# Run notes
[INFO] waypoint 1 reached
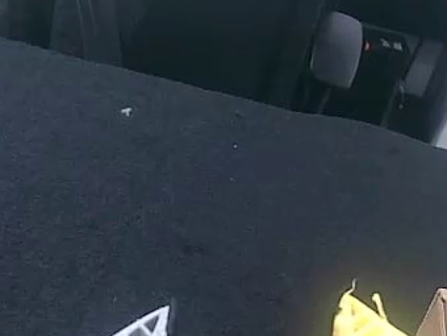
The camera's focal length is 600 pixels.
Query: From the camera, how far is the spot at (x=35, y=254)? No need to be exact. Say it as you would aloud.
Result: thirty-five centimetres
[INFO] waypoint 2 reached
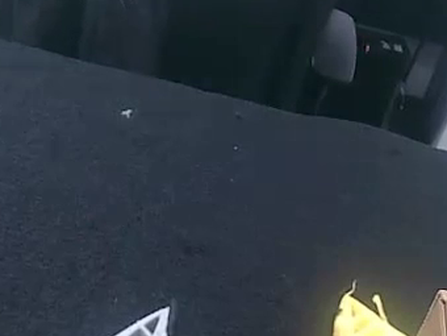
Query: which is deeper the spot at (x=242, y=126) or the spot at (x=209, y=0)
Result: the spot at (x=209, y=0)
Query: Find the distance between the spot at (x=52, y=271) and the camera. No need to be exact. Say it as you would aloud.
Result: thirty-five centimetres
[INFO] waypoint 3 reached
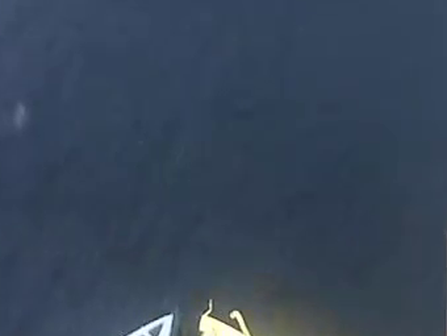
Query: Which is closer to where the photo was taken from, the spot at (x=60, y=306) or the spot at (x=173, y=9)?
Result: the spot at (x=60, y=306)
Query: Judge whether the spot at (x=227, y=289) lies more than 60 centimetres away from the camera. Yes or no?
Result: no
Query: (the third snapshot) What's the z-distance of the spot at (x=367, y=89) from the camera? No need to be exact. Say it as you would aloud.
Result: forty-one centimetres
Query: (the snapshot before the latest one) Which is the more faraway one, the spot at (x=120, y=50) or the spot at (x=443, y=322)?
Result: the spot at (x=120, y=50)
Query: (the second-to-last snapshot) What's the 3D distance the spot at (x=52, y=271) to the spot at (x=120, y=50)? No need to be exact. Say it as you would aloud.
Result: forty-one centimetres
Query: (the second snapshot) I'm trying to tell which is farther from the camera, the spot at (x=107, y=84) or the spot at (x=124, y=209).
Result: the spot at (x=107, y=84)
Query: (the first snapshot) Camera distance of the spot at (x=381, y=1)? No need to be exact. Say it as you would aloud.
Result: one hundred sixty-four centimetres
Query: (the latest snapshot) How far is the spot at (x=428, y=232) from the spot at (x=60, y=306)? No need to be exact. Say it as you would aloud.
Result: twenty centimetres
